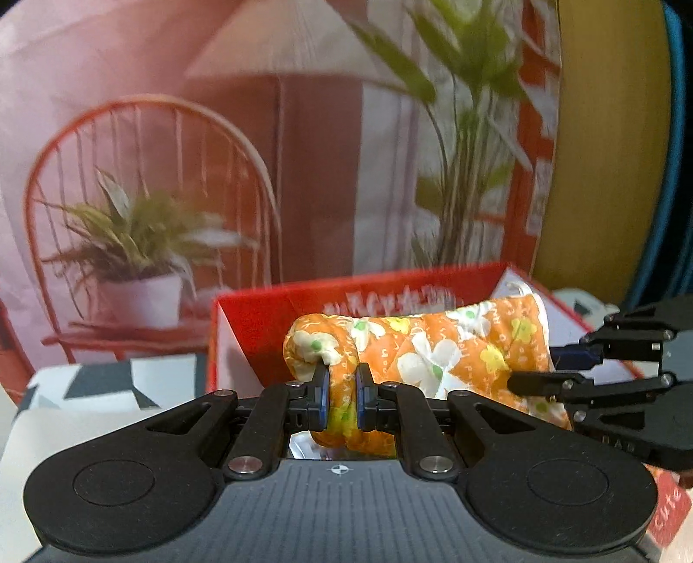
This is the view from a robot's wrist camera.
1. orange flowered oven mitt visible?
yes
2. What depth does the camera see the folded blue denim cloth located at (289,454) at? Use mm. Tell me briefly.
There isn't a folded blue denim cloth in this view.
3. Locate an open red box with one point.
(268,321)
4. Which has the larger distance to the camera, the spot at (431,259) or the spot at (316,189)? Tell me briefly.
the spot at (431,259)
